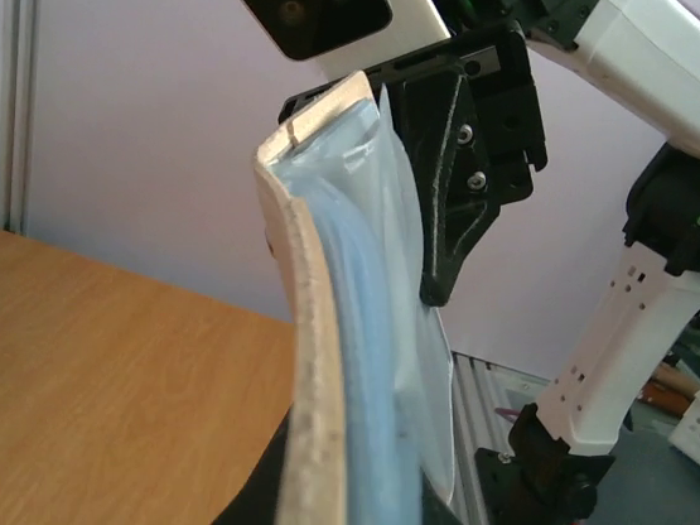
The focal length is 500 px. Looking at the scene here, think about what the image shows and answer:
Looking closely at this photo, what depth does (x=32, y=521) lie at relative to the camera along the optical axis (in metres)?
0.392

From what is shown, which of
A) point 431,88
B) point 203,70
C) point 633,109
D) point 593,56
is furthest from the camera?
point 203,70

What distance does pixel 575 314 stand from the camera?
0.804m

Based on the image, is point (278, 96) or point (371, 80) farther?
point (278, 96)

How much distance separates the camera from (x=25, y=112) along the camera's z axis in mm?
687

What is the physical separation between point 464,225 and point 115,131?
2.208 ft

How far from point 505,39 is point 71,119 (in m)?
0.707

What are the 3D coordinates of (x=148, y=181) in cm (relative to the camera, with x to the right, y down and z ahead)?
(-30.5, -12.3, 73.1)

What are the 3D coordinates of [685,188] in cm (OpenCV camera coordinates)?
(25.1, -5.5, 37.2)

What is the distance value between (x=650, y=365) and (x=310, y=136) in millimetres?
431

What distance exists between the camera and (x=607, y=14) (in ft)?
0.860

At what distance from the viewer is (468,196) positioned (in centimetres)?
18.6

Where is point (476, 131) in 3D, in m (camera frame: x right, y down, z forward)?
(0.045, -0.047, 0.176)

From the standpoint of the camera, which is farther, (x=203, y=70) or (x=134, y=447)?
(x=203, y=70)

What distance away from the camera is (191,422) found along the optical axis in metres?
0.532

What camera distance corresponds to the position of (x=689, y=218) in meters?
0.367

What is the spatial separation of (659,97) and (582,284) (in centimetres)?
52.6

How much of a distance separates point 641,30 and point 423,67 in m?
0.182

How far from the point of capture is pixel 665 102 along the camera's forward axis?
30.4 centimetres

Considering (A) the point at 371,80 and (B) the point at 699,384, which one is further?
(B) the point at 699,384

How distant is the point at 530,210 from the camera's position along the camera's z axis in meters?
0.727

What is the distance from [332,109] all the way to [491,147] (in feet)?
0.356

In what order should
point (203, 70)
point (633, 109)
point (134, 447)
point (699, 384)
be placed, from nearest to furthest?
1. point (633, 109)
2. point (134, 447)
3. point (203, 70)
4. point (699, 384)
